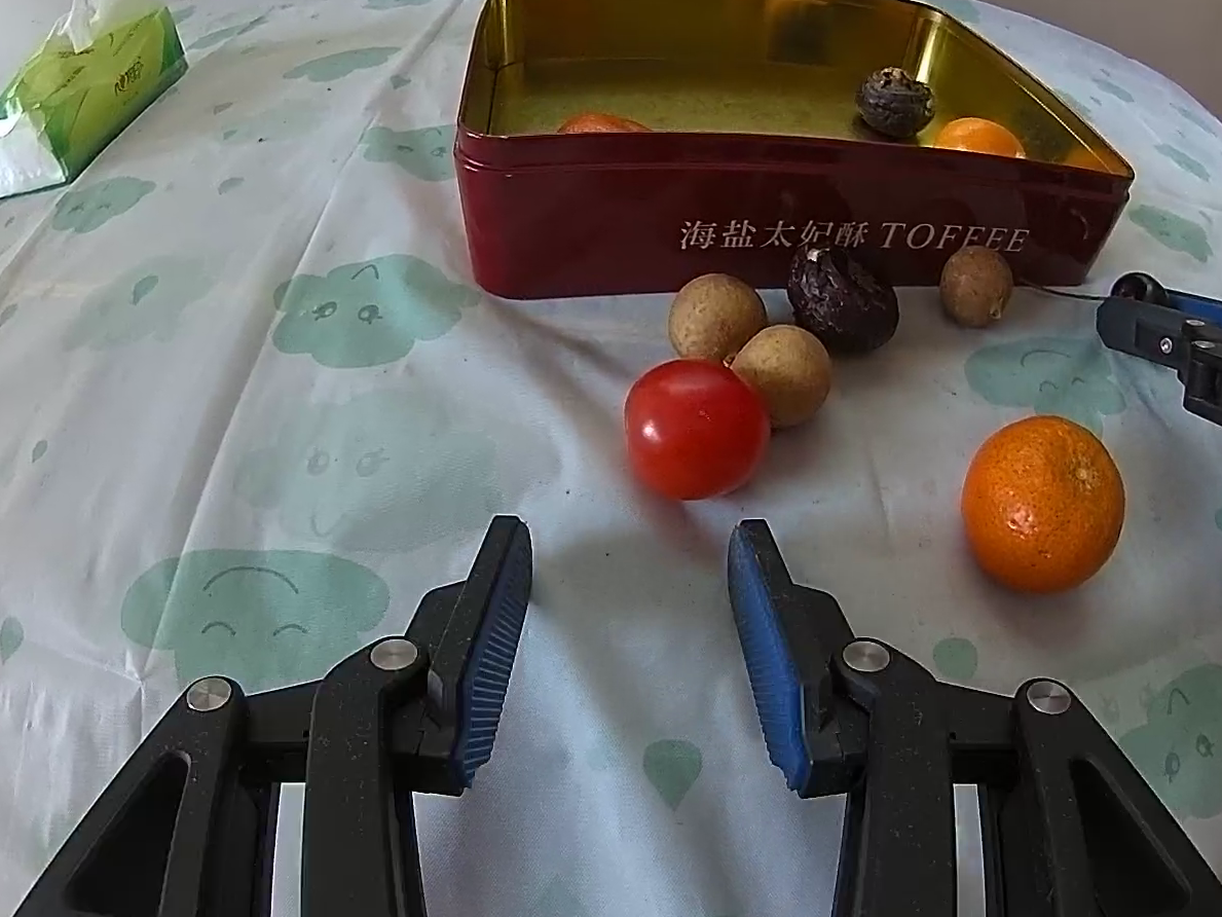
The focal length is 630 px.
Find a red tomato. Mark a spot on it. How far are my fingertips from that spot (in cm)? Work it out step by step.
Where the fingertips would meet: pixel (626, 535), depth ≈ 13.1 cm
Red tomato: pixel (700, 433), depth ≈ 12.5 cm
Forward = object depth - fingertip depth = 12.5 - 13.1 = -0.6 cm
Right of the fingertips ≈ 1.5 cm
Down from the fingertips ≈ -2.2 cm
Distance = sqrt(forward^2 + right^2 + down^2) = sqrt((-0.6)^2 + 1.5^2 + (-2.2)^2) = 2.7 cm
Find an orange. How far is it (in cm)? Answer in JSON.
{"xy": [1042, 498], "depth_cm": 11.0}
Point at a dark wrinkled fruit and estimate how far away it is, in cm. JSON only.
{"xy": [842, 302], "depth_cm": 15.4}
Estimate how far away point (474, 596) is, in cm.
9.2
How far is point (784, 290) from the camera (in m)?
0.188
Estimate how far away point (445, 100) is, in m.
0.263
